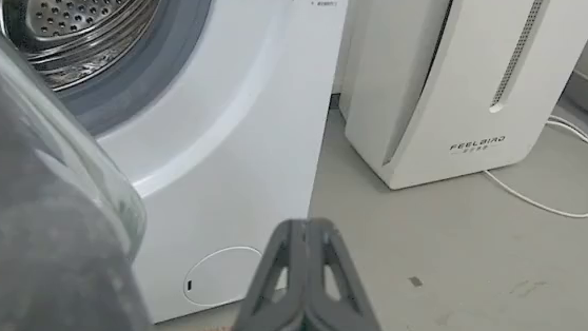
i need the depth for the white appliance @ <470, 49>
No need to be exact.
Approximately 0.85 m
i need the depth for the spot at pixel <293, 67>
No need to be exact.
Approximately 0.54 m
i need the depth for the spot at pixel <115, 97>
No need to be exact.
Approximately 0.50 m
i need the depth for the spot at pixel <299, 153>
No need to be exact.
Approximately 0.61 m
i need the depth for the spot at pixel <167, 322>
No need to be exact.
Approximately 0.71 m
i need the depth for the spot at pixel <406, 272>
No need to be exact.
Approximately 0.86 m
